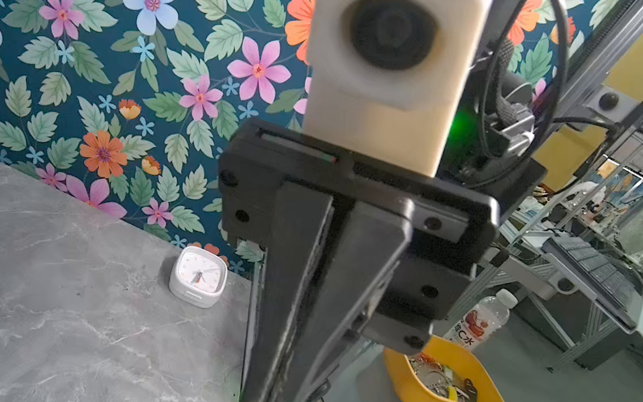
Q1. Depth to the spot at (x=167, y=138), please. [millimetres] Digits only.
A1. 682

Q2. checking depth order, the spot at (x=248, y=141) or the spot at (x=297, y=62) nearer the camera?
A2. spot at (x=248, y=141)

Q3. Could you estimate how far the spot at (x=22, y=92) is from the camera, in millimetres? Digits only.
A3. 617

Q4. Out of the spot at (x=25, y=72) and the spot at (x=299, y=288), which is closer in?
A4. spot at (x=299, y=288)

